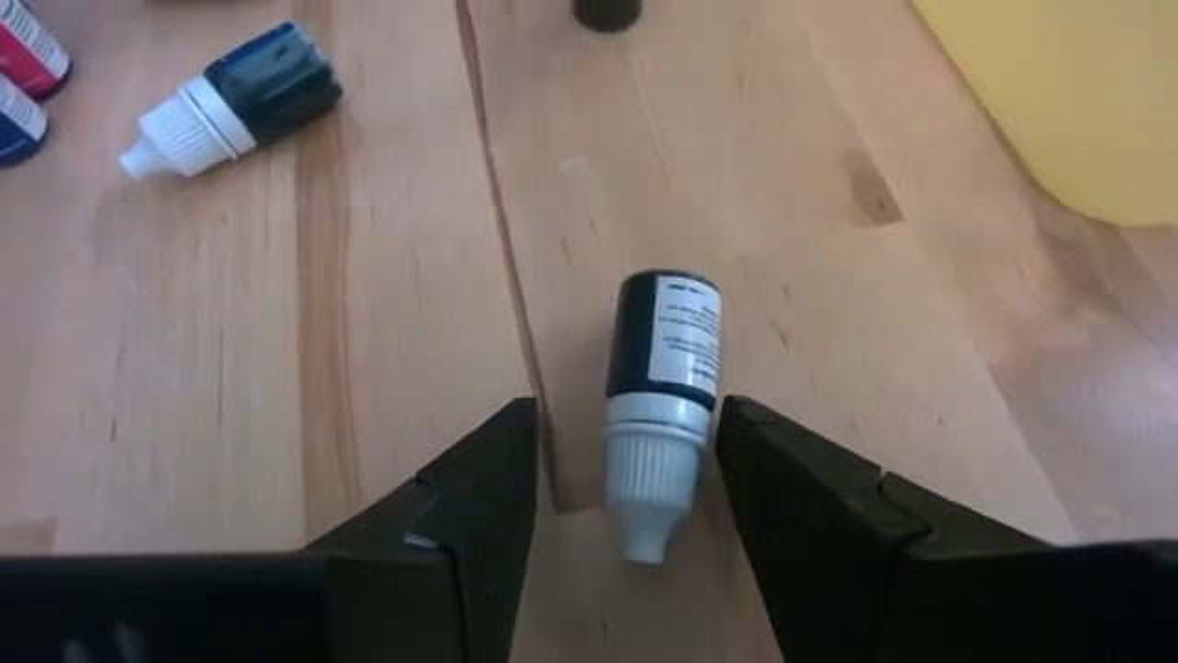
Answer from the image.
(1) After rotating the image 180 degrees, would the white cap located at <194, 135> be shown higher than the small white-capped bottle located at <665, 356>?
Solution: no
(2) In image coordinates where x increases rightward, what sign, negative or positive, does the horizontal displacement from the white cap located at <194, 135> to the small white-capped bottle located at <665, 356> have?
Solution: positive
